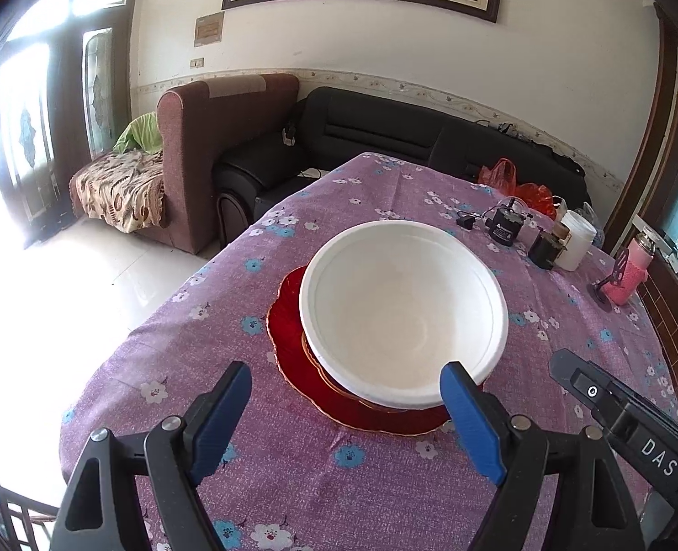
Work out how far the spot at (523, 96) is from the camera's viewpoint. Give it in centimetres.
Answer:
Estimated at 115.6 centimetres.
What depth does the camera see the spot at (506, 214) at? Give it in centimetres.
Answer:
The camera is 45.3 centimetres from the spot at (506, 214).
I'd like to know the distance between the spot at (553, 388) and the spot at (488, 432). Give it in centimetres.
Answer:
My estimate is 28.8 centimetres.
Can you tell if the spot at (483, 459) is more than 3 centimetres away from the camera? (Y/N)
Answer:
Y
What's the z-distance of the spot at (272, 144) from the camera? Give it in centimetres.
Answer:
137.5 centimetres.
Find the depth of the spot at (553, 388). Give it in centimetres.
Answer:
Somewhere near 24.1 centimetres.
